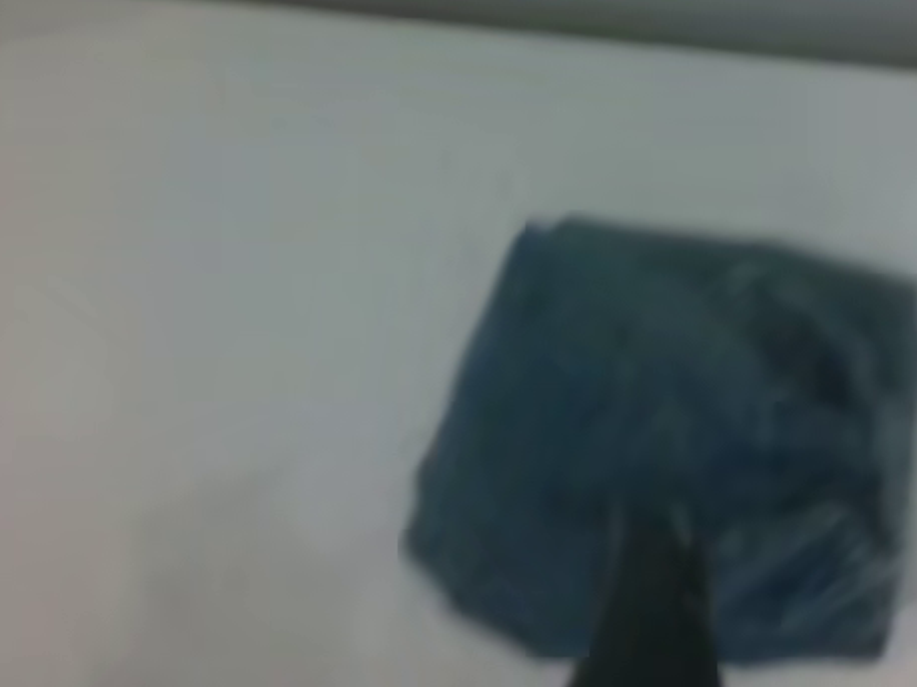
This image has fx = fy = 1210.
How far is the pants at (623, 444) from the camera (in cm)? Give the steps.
Actual size ≈ 25.4 cm
Endpoints: (443, 420), (912, 484)
Apparent size = √((912 - 443)² + (484 - 420)²) = 473 px
Distance from the camera = focal length × actual size / apparent size = 1210 × 25.4 / 473 = 65.0 cm
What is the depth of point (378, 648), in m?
0.680
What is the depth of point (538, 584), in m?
0.629
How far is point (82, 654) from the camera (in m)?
0.726
